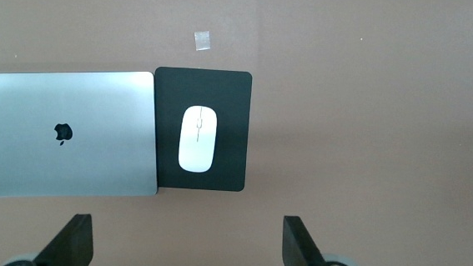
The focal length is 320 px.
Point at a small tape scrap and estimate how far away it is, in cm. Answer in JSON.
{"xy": [201, 37], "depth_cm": 53.2}
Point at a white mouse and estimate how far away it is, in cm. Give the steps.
Position in the image: (199, 122)
Edges: (194, 172), (201, 105)
Apparent size = sqrt((201 - 194)^2 + (172 - 105)^2) = 67 px
Real size: about 11.0 cm
Depth = focal length * real size / apparent size = 320 * 11.0 / 67 = 52.5 cm
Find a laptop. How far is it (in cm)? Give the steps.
Position in the image: (58, 134)
Edges: (64, 72), (65, 194)
Apparent size = sqrt((65 - 64)^2 + (194 - 72)^2) = 122 px
Real size: about 20.6 cm
Depth = focal length * real size / apparent size = 320 * 20.6 / 122 = 54.0 cm
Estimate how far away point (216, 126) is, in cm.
54.5
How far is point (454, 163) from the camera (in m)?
0.56
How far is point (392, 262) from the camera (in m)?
0.57
